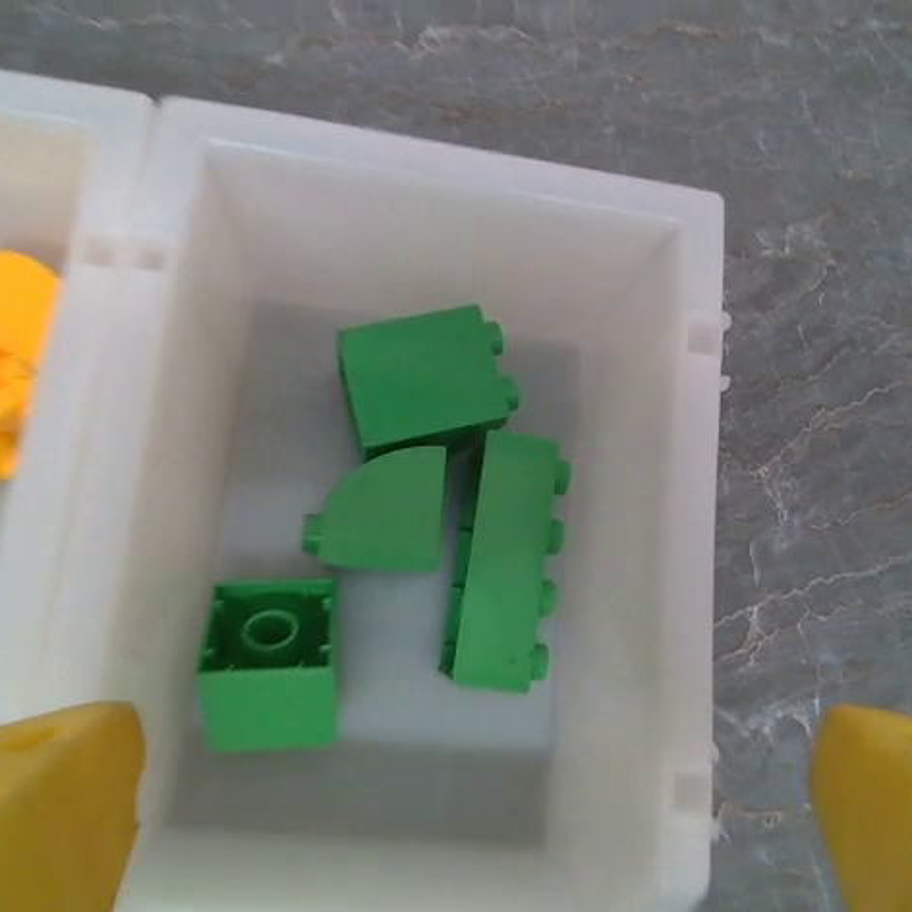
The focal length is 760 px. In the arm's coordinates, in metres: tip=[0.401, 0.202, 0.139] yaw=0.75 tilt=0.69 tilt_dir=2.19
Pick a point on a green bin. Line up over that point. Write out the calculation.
Green bin: at (688, 580)
Spot straight below the gripper: (435, 681)
Gap right in the picture ≈ 0.046 m
Gap up in the picture ≈ 0.023 m
Picture right, in the arm's axes = (cos(yaw), sin(yaw)) = (cos(0.75), sin(0.75)) = (0.732, 0.682)
Picture up, in the arm's axes = (-sin(yaw), cos(yaw)) = (-0.682, 0.732)
Move = gap right × picture right + gap up × picture up = 0.046 × (0.732, 0.682) + 0.023 × (-0.682, 0.732) = (0.018, 0.048) m
New position = tip + move = (0.401, 0.202) + (0.018, 0.048) = (0.419, 0.250) m
Distance to move = √(0.018² + 0.048²) = 0.051 m
Lined up to begin with (within 0.02 m)? 0.051 ≥ 0.02, so no
